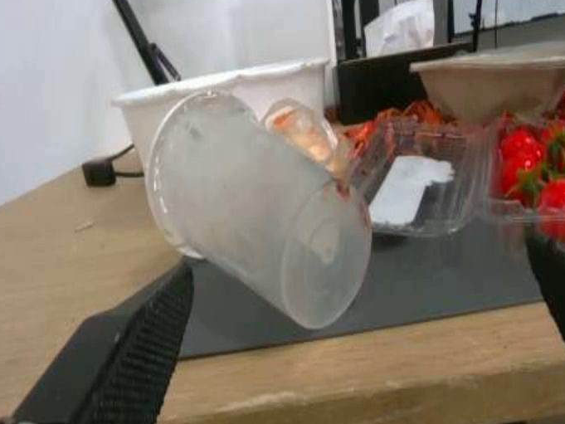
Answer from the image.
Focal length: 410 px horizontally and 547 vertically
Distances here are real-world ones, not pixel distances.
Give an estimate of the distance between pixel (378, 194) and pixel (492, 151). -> about 9.0 centimeters
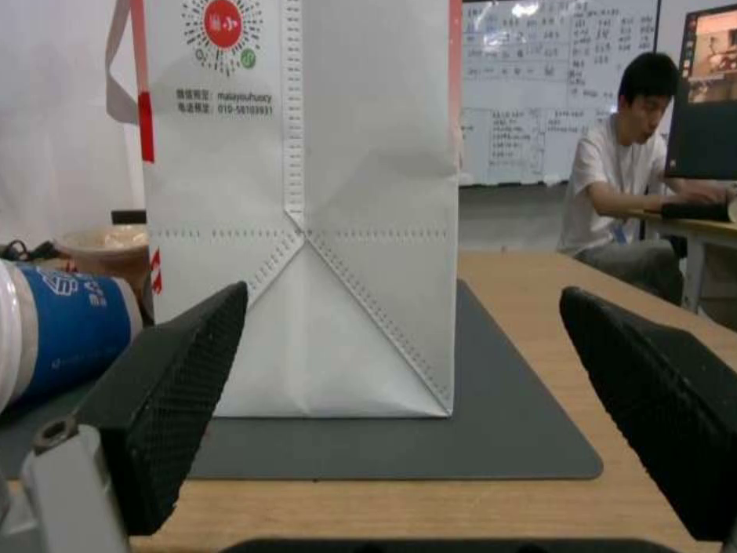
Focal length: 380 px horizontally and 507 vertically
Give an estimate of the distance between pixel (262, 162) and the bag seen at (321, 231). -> about 4.9 centimeters
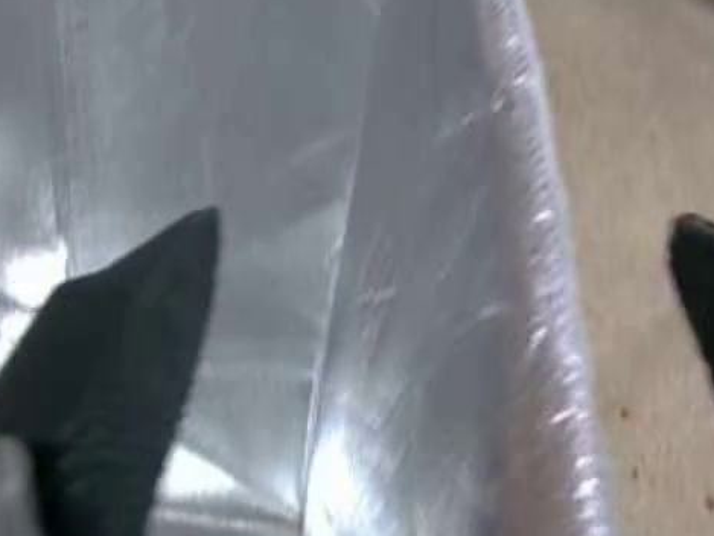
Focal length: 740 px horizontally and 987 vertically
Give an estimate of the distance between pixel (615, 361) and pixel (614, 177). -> about 15.2 centimeters
